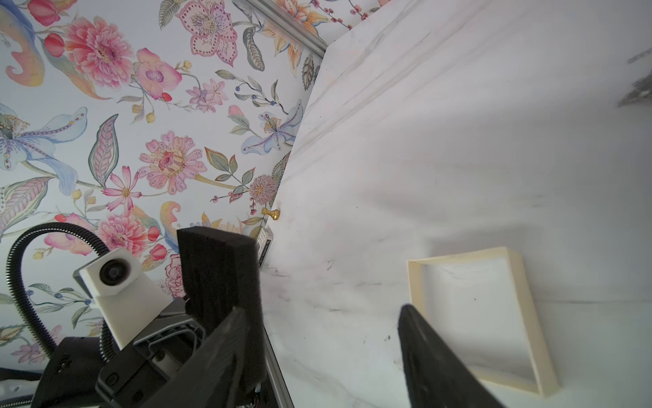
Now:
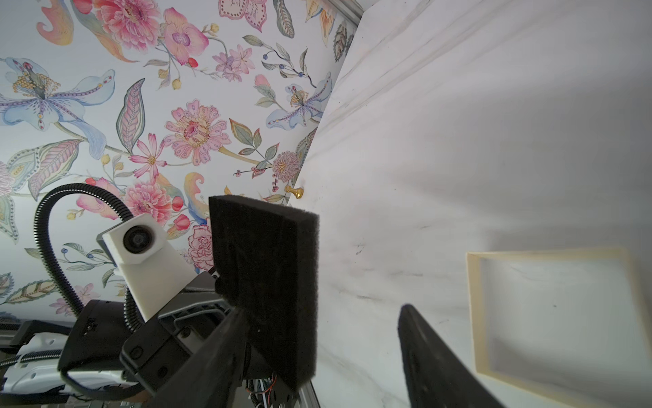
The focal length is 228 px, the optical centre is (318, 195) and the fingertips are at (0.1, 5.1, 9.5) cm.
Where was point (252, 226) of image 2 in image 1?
[209, 252]
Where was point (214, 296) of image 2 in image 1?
[185, 318]
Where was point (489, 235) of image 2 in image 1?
[429, 243]
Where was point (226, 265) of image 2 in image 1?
[193, 289]
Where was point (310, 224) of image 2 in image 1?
[249, 247]
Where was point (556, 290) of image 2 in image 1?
[476, 285]
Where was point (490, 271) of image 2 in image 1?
[429, 274]
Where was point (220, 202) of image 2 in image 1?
[185, 233]
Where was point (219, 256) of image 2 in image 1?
[187, 281]
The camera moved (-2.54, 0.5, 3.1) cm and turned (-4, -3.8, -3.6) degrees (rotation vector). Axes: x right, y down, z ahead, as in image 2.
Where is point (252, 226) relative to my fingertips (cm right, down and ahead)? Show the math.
Same point in image 1: (209, 252)
Lens distortion: small
With the camera's turn undone = (209, 252) rotated by (4, 3.8, 3.6) degrees = (226, 228)
Parallax in x = 226 − 252 = -26 px
Pixels from centre = 226 − 318 = -92 px
Depth = (focal length × move right − pixels from centre × move ahead) ÷ parallax = (228 × (-2.54) − (-92) × 3.1) ÷ (-26) = (-579.12 − (-285.2)) ÷ (-26) = -293.92 ÷ (-26) = 11.3 cm
Right of the camera = (x − centre x) × depth ÷ focal length = (252 − 318) × 11.3 ÷ 228 = -3.3 cm
Down from the camera = (y − centre y) × depth ÷ focal length = (226 − 195) × 11.3 ÷ 228 = 1.5 cm
Offset = (right, down, depth) − fingertips = (-3.3, 1.5, 11.3) − (0.1, 5.1, 9.5) = (-3.4, -3.6, 1.8) cm
Between the fingers? no
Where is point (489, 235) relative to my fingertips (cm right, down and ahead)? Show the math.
Same point in image 1: (429, 243)
Lens distortion: small
With the camera's turn undone = (429, 243) rotated by (4, 3.8, 3.6) degrees = (444, 235)
Parallax in x = 444 − 489 = -45 px
Pixels from centre = 444 − 318 = 126 px
Depth = (focal length × move right − pixels from centre × move ahead) ÷ parallax = (228 × (-2.54) − 126 × 3.1) ÷ (-45) = (-579.12 − 390.6) ÷ (-45) = -969.72 ÷ (-45) = 21.5 cm
Right of the camera ≈ 16.1 cm
Down from the camera ≈ 3.5 cm
Offset = (right, down, depth) − fingertips = (16.1, 3.5, 21.5) − (0.1, 5.1, 9.5) = (16.0, -1.6, 12.0) cm
Between the fingers? no
